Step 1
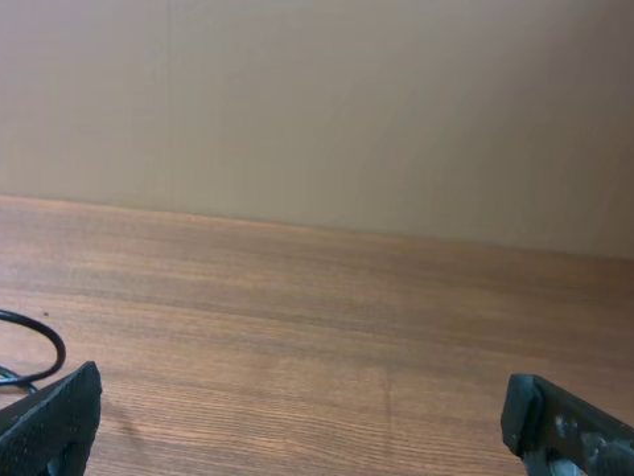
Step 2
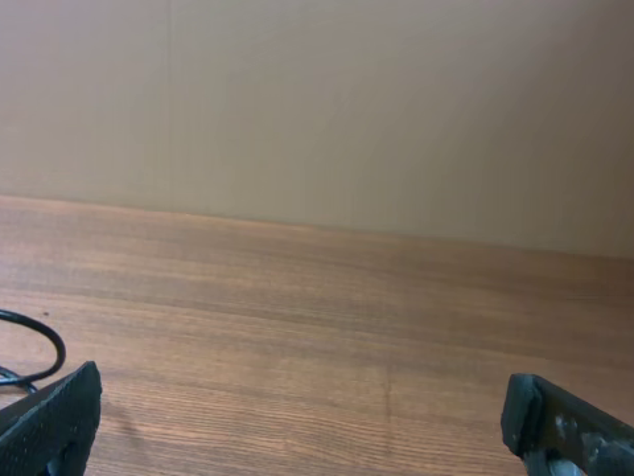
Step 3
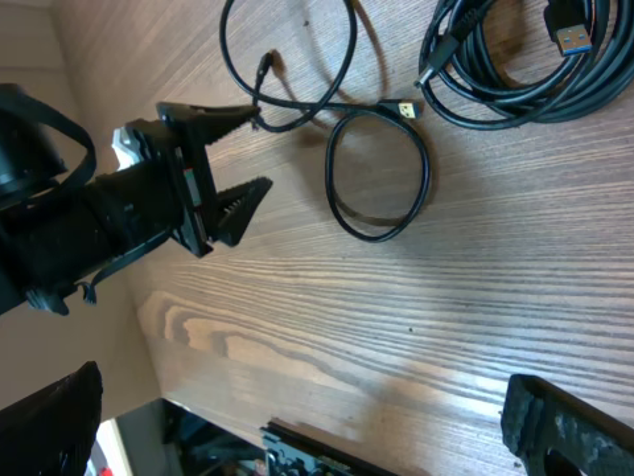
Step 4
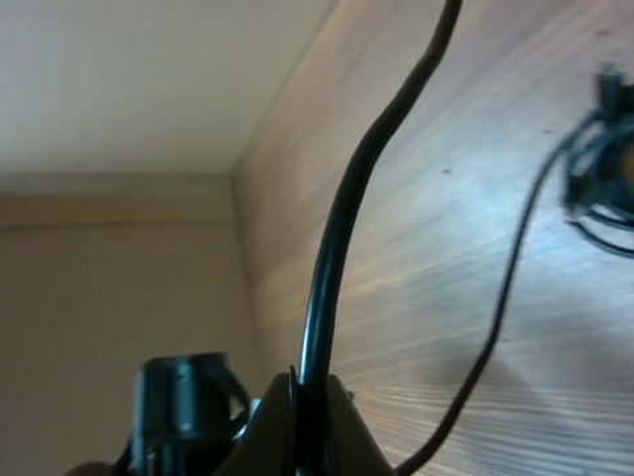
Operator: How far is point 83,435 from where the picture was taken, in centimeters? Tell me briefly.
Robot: Its depth is about 77.0 centimeters.
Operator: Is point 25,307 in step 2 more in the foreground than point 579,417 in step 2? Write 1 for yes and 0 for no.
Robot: 0
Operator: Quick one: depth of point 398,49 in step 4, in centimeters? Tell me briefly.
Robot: Roughly 47.9 centimeters from the viewpoint.
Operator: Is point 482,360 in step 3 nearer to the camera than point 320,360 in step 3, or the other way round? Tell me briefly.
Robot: Point 482,360 in step 3, it seems.
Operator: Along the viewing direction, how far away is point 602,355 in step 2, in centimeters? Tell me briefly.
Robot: I'd say 42.6 centimeters.
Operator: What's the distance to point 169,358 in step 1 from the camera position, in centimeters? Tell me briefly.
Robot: About 36.1 centimeters from the camera.
